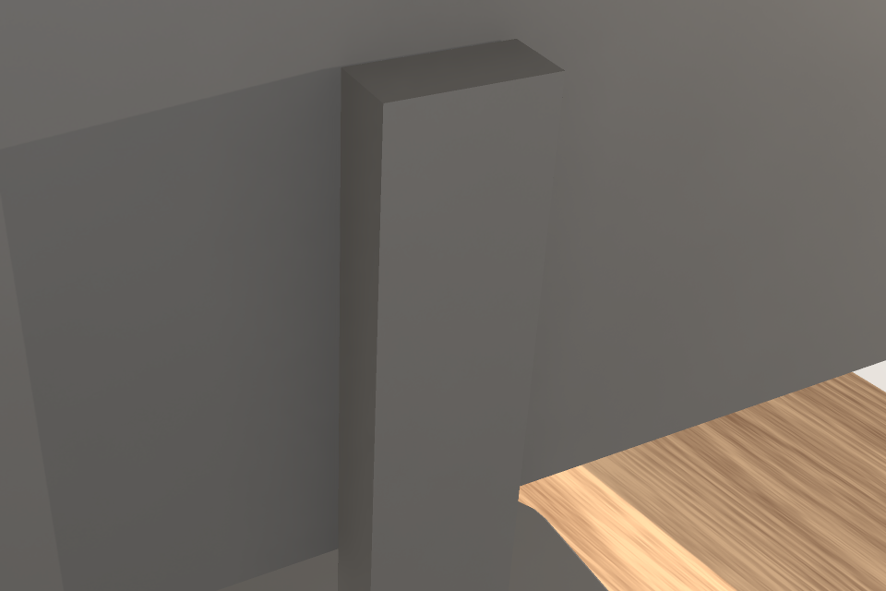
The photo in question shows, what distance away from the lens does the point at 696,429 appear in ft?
2.175

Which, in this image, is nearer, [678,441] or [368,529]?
[368,529]

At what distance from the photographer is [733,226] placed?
44.9 centimetres

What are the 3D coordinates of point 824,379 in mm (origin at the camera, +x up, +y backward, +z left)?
(-35, -528, -160)

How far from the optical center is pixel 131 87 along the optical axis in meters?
0.310

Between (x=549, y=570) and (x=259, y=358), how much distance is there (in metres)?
0.234

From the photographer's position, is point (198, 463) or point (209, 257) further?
point (198, 463)

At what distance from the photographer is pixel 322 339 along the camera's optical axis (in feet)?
1.252

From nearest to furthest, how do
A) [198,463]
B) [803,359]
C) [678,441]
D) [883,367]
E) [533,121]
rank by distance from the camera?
1. [533,121]
2. [198,463]
3. [803,359]
4. [678,441]
5. [883,367]

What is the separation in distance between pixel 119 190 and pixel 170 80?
0.032m

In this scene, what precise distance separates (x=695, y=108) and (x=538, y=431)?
0.127m

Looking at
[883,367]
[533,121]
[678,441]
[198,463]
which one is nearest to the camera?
[533,121]

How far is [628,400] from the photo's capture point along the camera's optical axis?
0.470 meters

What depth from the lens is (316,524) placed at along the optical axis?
42.1 cm

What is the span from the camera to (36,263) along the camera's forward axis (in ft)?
1.055

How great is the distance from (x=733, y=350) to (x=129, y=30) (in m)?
0.276

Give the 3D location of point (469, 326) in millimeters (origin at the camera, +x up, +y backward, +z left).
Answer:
(-9, -372, -8)

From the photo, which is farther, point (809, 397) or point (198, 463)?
point (809, 397)

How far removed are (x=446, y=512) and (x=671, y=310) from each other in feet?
0.375

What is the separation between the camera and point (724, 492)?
622 millimetres

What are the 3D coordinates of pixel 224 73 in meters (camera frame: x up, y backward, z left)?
(0.057, -0.321, 0.056)

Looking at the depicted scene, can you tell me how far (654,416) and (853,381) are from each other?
0.881 ft

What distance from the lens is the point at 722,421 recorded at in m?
0.670
